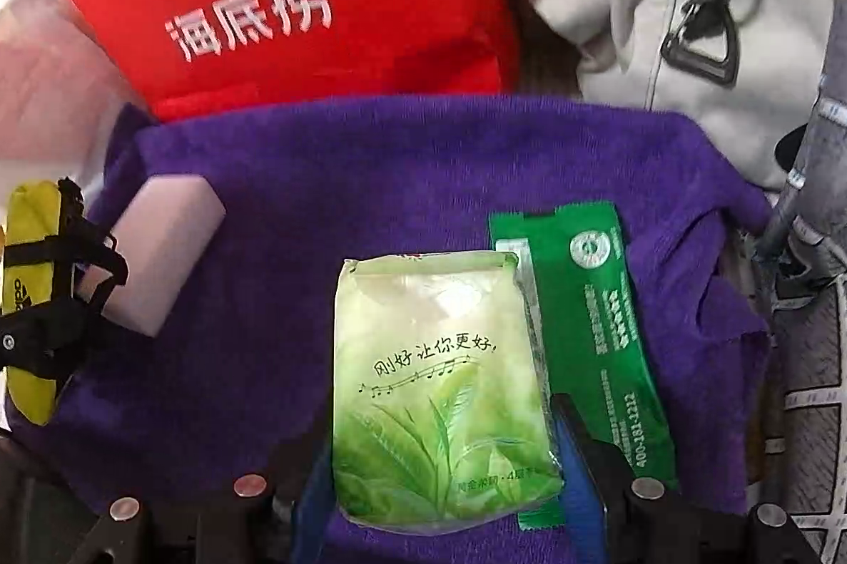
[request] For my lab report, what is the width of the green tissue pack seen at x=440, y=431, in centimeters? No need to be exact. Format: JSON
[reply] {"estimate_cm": 5}
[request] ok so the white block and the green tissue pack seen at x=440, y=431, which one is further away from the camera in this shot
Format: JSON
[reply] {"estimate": "white block"}
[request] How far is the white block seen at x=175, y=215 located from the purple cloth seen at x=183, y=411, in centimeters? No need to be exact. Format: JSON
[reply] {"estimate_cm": 9}
